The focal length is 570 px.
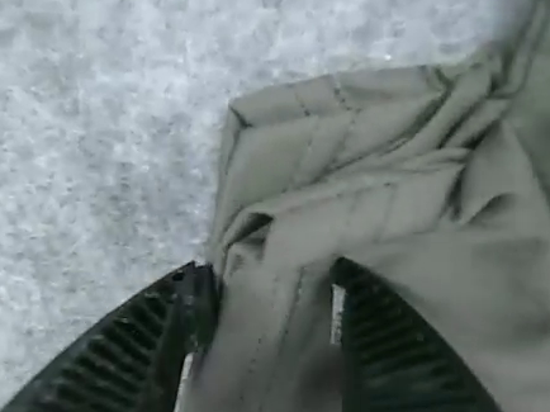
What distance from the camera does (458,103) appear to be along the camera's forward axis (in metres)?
0.101

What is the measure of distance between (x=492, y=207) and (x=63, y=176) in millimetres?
84

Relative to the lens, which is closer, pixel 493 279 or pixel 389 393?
pixel 389 393

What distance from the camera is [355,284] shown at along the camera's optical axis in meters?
0.111

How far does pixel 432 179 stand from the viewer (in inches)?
4.17

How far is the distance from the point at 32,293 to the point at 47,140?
4.0 cm

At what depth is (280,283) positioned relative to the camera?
119mm

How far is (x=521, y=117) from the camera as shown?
10.3cm

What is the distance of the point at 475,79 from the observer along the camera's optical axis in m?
0.100

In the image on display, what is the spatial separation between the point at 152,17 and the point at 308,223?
4.8 centimetres

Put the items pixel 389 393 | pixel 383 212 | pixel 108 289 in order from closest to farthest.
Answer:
pixel 389 393, pixel 383 212, pixel 108 289

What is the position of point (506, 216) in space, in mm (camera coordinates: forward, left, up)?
(109, -42, -2)

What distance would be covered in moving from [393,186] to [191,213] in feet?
0.138

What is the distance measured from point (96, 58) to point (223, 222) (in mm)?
40

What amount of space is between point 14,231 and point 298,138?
6.6 centimetres

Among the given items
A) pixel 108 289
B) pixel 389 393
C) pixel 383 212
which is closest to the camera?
pixel 389 393

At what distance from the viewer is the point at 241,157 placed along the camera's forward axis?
10.7 cm

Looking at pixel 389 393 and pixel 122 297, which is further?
pixel 122 297

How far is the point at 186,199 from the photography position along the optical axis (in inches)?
4.69

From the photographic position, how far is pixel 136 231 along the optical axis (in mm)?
123

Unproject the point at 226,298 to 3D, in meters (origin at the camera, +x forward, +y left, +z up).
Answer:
(0.121, 0.010, -0.020)

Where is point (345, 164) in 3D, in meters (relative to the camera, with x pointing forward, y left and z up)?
(0.109, -0.013, 0.008)

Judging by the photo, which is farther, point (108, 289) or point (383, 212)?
point (108, 289)
